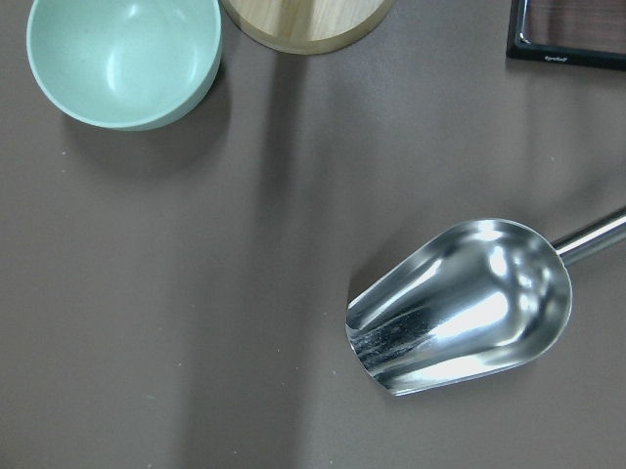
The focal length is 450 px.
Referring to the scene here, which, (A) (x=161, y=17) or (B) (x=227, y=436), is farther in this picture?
(A) (x=161, y=17)

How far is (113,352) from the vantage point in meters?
0.341

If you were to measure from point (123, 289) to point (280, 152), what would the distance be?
159mm

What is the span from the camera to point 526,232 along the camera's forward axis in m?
0.293

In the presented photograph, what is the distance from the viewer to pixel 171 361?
338mm

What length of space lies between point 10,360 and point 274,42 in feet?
1.042

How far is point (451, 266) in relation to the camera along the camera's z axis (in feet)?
1.027

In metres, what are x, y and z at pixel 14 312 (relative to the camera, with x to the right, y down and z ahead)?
(-0.232, 0.061, 0.348)

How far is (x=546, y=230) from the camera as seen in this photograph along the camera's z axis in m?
0.331

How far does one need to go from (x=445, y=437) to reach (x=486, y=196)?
0.579 ft

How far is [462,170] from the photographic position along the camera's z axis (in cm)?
33.8

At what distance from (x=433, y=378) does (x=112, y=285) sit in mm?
247

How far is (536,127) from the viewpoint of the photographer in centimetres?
33.7

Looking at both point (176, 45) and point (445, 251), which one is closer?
point (445, 251)

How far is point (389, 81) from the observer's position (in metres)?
0.347

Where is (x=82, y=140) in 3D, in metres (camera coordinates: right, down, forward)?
(-0.183, -0.074, 0.358)

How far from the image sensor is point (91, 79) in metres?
0.340

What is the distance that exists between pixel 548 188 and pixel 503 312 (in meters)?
0.101

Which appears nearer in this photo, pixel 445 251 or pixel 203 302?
pixel 445 251

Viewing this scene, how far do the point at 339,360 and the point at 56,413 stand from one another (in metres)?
0.218

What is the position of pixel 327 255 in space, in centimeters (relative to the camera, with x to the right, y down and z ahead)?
(1.0, 1.7, 33.9)
